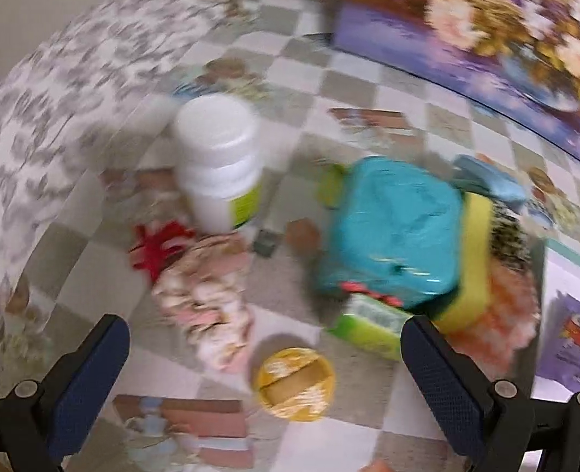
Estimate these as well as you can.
Check whether the distance from the camera to point <438, 64> is below 0.18 meters. True or false? false
distance camera the red ribbon located at <154, 244>
I need it in m. 0.228 meters, roughly.
whats closer to the camera the white bottle located at <218, 159> or point <398, 65> That would be the white bottle located at <218, 159>.
Could you figure out which of the yellow round lid located at <295, 384> and point <123, 237> is farther away? That would be point <123, 237>.
Depth-wise, which is further back, point <140, 167> or point <362, 452>? That would be point <140, 167>.
Is the separation between the teal pouch located at <395, 231> and the camera under 0.089 meters? True or false? false
